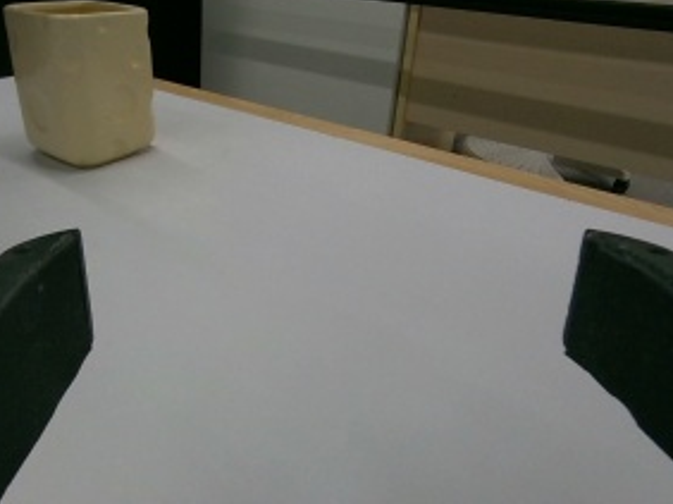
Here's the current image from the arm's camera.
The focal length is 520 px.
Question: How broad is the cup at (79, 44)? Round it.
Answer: 10 cm

